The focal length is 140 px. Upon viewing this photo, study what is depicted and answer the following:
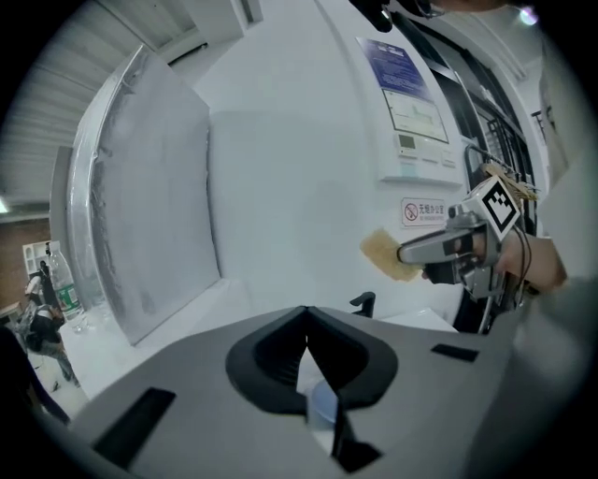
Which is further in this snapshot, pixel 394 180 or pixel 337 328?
pixel 394 180

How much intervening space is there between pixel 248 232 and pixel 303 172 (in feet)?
0.891

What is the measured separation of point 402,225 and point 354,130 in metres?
0.386

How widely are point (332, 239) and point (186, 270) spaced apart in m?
0.441

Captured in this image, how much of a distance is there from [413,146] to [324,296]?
635mm

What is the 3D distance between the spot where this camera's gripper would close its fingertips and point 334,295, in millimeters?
417

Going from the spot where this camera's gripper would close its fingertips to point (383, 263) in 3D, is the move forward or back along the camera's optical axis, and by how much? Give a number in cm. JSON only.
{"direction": "forward", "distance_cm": 8.9}

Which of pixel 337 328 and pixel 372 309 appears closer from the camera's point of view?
pixel 337 328

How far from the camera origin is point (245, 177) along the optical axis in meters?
0.440

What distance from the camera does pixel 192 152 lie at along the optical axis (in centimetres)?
33.2

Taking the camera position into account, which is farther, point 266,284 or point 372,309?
point 266,284

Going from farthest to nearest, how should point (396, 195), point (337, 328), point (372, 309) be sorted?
point (396, 195) → point (372, 309) → point (337, 328)

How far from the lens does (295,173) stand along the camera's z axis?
43.8 cm

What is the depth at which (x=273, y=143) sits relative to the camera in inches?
16.74

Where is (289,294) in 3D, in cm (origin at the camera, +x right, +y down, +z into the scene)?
(-4.0, 20.0, 48.5)

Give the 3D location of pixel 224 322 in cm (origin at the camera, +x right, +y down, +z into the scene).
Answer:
(-20.7, 23.0, 32.6)

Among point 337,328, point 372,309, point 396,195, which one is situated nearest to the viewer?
point 337,328

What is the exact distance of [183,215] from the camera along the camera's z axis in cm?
31.3

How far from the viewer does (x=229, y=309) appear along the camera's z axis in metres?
0.364

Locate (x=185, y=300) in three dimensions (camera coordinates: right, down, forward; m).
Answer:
(-0.294, 0.159, 0.284)

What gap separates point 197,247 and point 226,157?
0.326 metres

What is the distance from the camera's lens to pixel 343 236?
46.0 centimetres

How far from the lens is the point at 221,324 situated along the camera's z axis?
31.2 cm

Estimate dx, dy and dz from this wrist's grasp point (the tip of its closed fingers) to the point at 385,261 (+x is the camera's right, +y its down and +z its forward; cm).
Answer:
(12.3, -1.8, 8.6)

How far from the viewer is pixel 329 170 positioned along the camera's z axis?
1.426ft

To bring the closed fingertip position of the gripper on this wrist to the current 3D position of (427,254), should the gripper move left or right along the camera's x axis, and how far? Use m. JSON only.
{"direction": "right", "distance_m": 0.161}

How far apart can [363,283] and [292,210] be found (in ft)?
1.172
